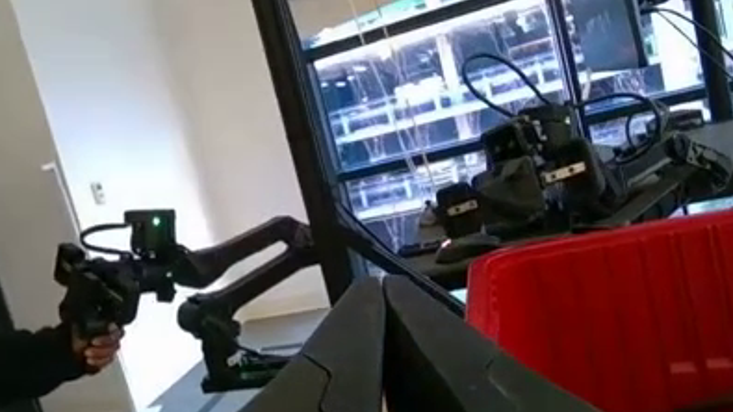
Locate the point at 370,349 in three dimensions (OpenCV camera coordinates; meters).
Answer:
(0.000, 0.018, 0.076)

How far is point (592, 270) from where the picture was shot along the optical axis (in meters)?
0.621

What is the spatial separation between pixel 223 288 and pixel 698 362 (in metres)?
0.744

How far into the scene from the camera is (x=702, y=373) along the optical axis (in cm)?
61.4

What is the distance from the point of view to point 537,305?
0.632 meters

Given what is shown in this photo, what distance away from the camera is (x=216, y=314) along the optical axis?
3.398 ft

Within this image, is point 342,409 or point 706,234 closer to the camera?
point 342,409

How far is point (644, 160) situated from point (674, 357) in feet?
1.068

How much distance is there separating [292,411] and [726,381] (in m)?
0.673

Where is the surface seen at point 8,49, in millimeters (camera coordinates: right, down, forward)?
(-1867, -816, 2959)

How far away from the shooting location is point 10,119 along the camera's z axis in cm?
303.2

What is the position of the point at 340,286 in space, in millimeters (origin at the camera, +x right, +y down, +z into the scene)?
(-39, 115, 856)

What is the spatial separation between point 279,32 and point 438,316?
795 mm

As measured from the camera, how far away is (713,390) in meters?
0.614

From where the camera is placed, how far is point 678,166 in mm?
914

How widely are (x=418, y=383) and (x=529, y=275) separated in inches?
22.61

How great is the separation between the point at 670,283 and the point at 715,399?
11.6 cm

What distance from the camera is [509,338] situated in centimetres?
59.9

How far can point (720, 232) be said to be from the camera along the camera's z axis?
0.592m
